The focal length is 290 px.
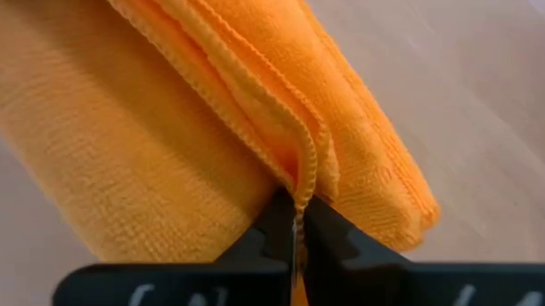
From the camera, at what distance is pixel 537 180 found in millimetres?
135

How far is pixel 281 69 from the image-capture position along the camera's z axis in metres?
0.099

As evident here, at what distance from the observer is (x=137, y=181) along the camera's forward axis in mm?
87

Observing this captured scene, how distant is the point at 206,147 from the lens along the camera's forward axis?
0.096 meters

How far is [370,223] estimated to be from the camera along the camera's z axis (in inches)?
4.06

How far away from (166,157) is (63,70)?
40 millimetres

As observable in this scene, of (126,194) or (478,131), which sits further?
(478,131)

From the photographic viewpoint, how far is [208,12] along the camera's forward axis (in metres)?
0.093

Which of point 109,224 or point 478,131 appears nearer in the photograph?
point 109,224

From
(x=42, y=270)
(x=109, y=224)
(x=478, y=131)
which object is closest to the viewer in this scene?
(x=109, y=224)

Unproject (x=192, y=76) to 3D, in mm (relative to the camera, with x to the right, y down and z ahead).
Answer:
(-26, -25, 93)

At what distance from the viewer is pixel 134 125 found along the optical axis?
91 millimetres

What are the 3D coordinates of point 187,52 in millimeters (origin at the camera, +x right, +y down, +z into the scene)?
(-27, -32, 93)

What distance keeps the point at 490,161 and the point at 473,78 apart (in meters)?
0.038

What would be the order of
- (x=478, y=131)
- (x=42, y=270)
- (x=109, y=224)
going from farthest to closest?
(x=478, y=131), (x=42, y=270), (x=109, y=224)

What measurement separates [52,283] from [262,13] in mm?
123

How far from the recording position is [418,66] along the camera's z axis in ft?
0.405

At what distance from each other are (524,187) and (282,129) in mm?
123

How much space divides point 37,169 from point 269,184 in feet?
0.227

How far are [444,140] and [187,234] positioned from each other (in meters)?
0.113

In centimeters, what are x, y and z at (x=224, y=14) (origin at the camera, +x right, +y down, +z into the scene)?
(-1.6, -4.6, 9.6)

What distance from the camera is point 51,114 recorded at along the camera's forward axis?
0.083 m

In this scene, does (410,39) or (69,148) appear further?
(410,39)
